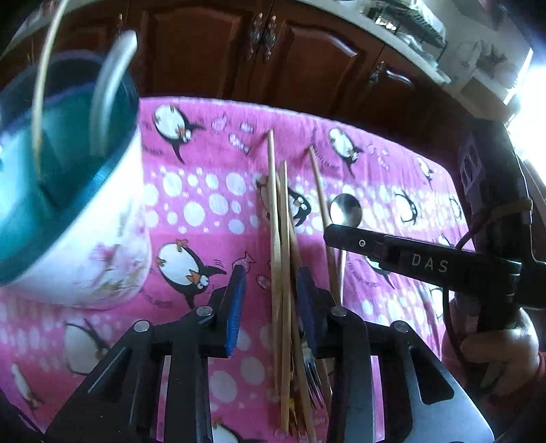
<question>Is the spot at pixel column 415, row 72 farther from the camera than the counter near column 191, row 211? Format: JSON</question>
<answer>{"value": true}</answer>
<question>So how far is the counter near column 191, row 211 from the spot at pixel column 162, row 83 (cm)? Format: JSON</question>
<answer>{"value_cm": 58.0}</answer>
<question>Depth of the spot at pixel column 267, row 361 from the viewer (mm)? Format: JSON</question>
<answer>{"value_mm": 129}</answer>
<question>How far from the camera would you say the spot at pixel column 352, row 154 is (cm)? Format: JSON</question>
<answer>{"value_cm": 23.7}</answer>
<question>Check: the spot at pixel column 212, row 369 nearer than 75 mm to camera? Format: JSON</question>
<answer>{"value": false}</answer>
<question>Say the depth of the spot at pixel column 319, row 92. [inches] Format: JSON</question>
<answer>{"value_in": 24.4}</answer>
